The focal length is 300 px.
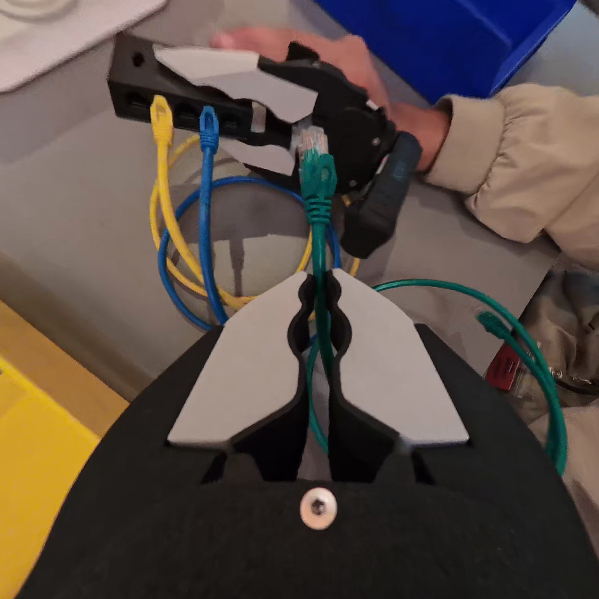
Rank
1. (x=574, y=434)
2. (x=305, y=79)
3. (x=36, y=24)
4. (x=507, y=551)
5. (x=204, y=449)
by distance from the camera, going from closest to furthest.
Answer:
1. (x=507, y=551)
2. (x=204, y=449)
3. (x=305, y=79)
4. (x=574, y=434)
5. (x=36, y=24)

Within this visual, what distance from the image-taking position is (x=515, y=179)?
265 millimetres

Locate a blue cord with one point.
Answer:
(208, 127)

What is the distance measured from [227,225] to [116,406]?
17.7 cm

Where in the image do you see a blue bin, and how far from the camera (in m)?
(431, 0), 0.272 m

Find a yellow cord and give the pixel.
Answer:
(161,121)

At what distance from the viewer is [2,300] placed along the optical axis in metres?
0.272

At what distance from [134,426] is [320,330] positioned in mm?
83

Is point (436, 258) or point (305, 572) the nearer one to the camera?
point (305, 572)

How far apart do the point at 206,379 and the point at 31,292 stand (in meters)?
0.283

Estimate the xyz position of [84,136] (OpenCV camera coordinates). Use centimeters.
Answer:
(-20.5, -15.7, 30.8)

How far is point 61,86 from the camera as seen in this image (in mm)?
316

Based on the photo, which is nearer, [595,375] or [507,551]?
[507,551]

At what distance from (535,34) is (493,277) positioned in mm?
284

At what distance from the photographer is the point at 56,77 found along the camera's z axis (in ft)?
1.042

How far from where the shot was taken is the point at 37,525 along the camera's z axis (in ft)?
0.790

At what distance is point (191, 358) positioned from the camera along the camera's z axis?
0.280ft

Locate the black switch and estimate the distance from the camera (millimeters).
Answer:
(181, 111), 207 millimeters

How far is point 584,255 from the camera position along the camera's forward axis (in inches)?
12.00

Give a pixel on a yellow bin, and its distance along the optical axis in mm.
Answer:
(10, 425), 252 mm

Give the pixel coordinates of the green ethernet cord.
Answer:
(321, 242)

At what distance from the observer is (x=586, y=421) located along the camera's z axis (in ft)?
0.779

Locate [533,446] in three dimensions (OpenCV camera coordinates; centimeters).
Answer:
(4.8, 3.0, 5.8)
